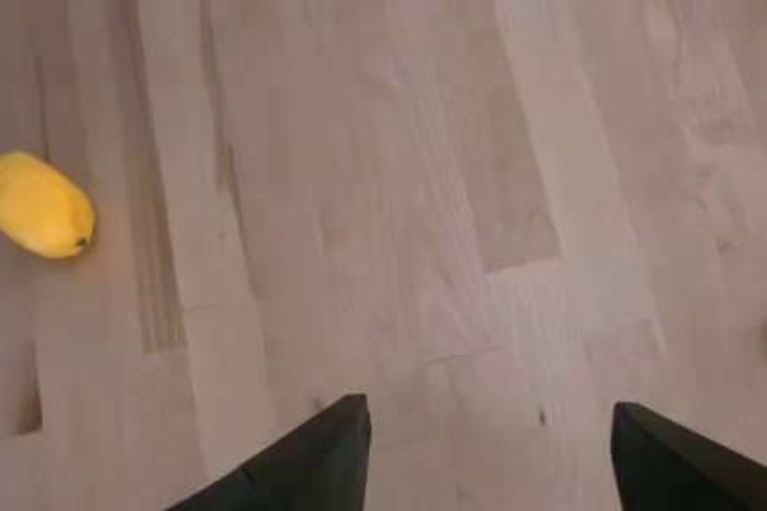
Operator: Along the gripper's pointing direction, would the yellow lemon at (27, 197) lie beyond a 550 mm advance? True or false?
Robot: False.
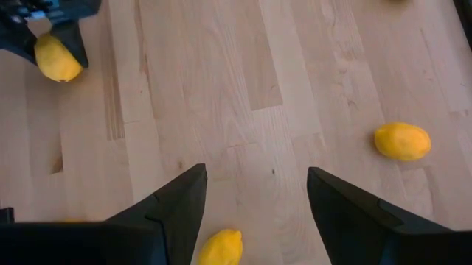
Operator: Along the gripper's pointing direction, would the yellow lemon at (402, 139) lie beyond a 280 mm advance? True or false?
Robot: False.
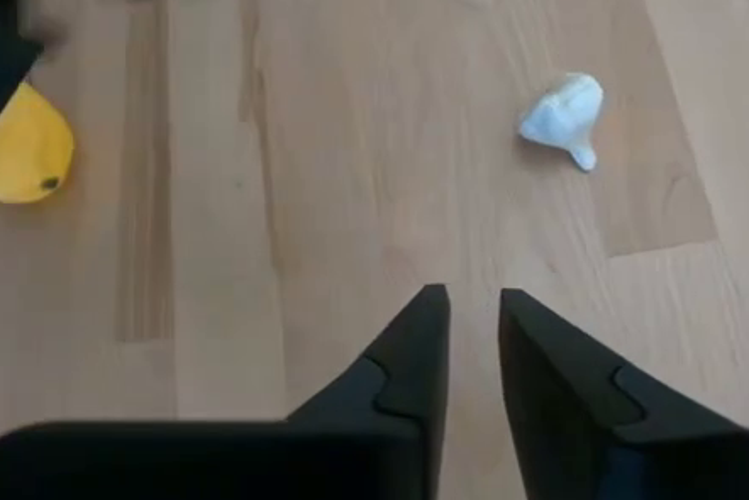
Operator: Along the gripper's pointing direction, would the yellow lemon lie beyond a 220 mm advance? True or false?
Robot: False.
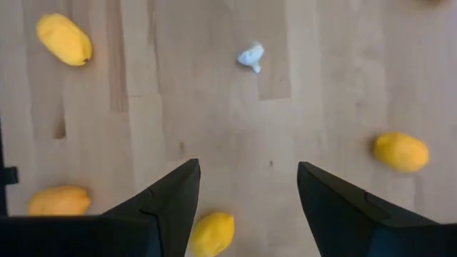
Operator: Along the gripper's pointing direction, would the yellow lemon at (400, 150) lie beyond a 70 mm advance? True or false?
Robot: True.
